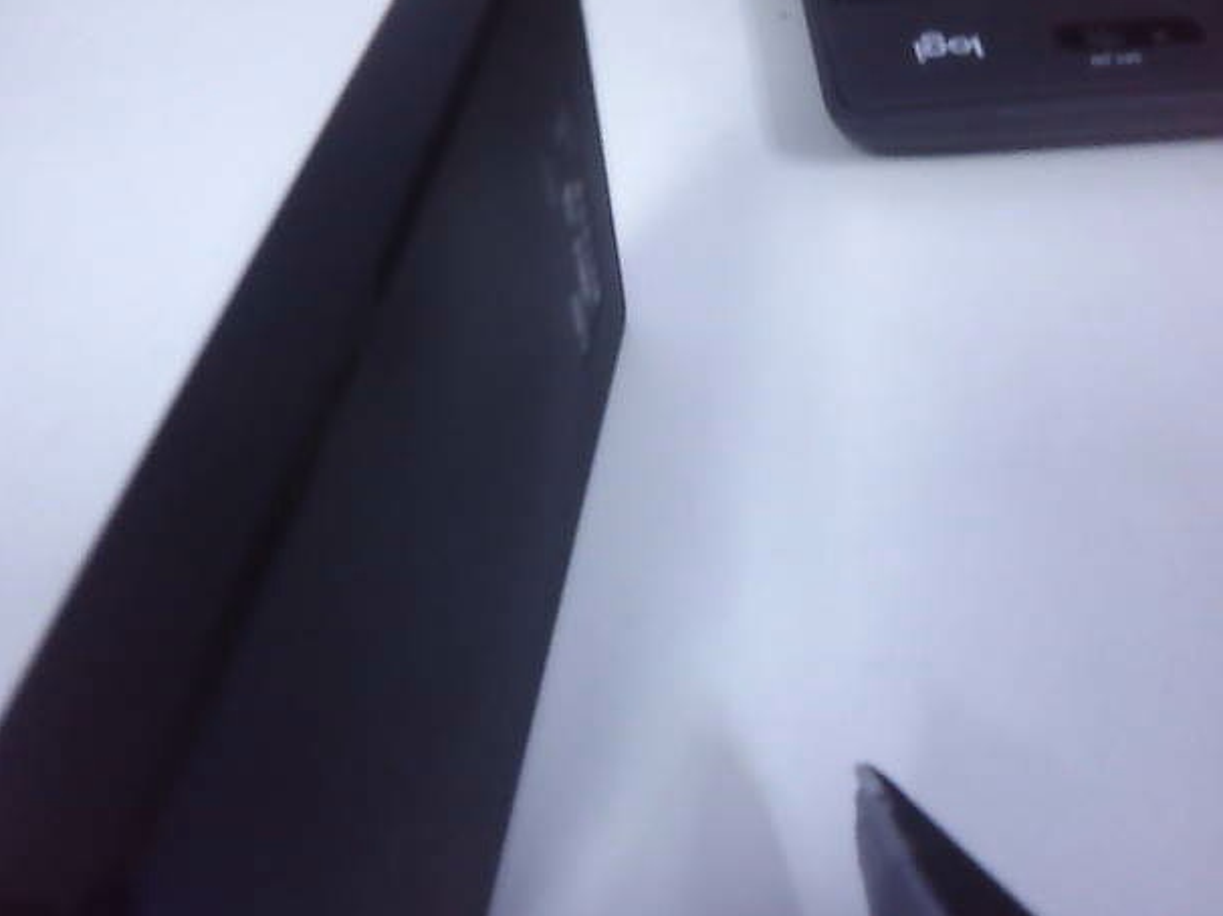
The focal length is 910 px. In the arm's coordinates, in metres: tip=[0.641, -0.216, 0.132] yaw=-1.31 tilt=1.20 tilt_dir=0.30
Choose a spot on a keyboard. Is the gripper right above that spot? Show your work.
Keyboard: at (947, 51)
Where the gripper would land: (548, 887)
Offset right in the picture ≈ 0.078 m
Offset up in the picture ≈ 0.144 m
Picture right, in the arm's axes = (cos(yaw), sin(yaw)) = (cos(-1.31), sin(-1.31)) = (0.258, -0.966)
Picture up, in the arm's axes = (-sin(yaw), cos(yaw)) = (0.966, 0.258)
Move = offset right · picture right + offset up · picture up = 0.078 · (0.258, -0.966) + 0.144 · (0.966, 0.258) = (0.159, -0.038) m
Target = tip + move = (0.641, -0.216) + (0.159, -0.038) = (0.800, -0.254) m
Length of the move = √(0.159² + (-0.038)²) = 0.163 m
Lined up (within 0.02 m)? 0.163 ≥ 0.02, so no
